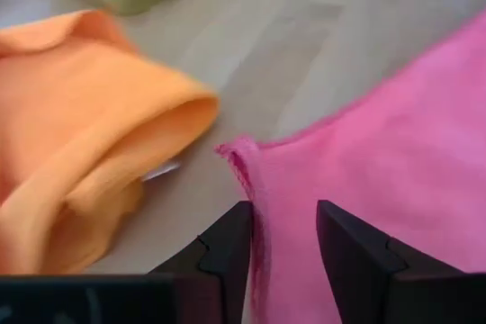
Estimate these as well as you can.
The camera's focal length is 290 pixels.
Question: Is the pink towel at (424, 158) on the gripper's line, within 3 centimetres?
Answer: no

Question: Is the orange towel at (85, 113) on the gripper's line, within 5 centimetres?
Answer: no

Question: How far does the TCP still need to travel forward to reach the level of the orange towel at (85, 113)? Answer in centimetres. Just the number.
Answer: 4.6

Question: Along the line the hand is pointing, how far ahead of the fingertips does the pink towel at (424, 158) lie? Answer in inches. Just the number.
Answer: 1.5

